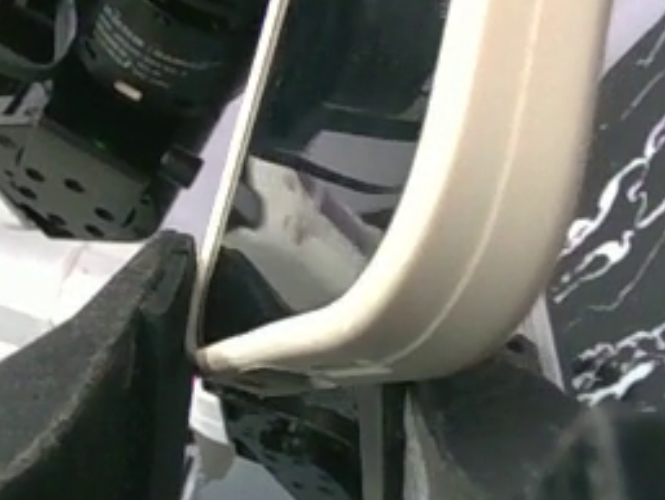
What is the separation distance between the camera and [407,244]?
0.259 feet

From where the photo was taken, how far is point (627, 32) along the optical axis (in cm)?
68.3

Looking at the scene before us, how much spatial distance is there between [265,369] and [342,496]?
14.11 inches

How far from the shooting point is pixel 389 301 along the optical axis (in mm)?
81

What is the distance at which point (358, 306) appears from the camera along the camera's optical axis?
0.084 meters

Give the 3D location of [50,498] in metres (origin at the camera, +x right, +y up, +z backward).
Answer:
(-0.018, -0.016, -0.073)

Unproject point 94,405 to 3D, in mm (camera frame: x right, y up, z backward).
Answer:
(-18, -12, -88)

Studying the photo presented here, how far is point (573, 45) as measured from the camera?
77mm

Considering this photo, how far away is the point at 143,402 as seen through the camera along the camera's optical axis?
10.7cm

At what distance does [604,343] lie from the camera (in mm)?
531

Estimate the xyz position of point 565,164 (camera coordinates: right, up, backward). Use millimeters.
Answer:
(16, 6, -77)

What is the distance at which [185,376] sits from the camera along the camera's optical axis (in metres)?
0.133

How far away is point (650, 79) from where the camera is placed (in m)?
0.631
